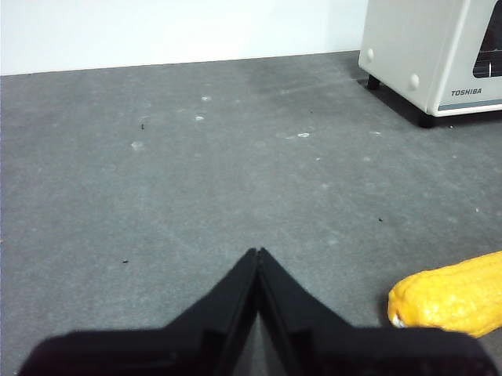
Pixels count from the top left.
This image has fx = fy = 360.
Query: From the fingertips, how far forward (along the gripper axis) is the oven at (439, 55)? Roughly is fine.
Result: Approx. 33 cm.
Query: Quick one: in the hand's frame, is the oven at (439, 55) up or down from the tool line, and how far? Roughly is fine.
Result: 7 cm up.
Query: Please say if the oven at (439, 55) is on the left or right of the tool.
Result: Right.
